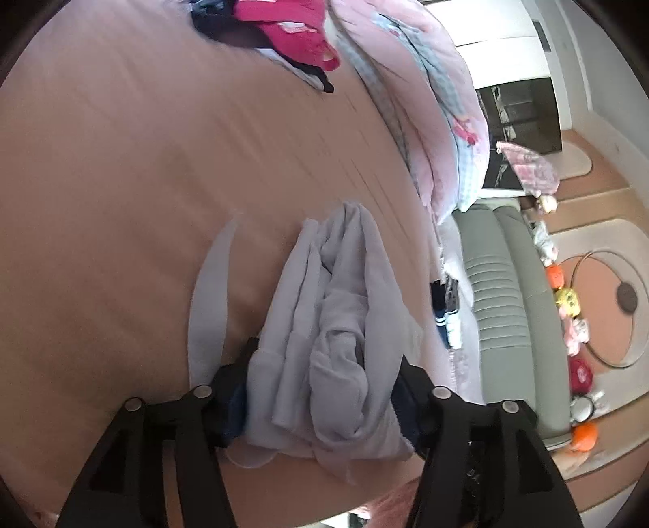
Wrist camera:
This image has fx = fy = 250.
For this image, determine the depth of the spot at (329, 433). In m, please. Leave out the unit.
0.083
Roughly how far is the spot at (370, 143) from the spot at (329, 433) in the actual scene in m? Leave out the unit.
0.444
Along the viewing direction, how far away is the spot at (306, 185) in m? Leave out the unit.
0.182
